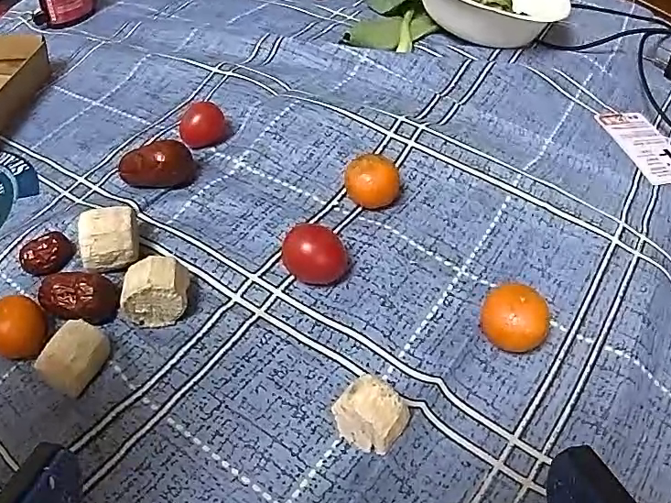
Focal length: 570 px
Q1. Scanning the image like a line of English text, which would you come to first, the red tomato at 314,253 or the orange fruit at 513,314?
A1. The red tomato

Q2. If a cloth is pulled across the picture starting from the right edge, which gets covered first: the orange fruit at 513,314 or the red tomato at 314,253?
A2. The orange fruit

